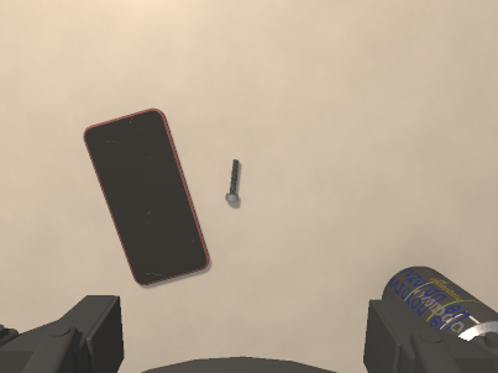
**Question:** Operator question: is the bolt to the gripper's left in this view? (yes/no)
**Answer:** yes

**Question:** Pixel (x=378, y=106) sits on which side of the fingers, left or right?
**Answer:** right

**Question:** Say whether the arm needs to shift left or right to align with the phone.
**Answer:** left

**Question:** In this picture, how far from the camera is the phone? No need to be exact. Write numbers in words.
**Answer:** thirty-six centimetres

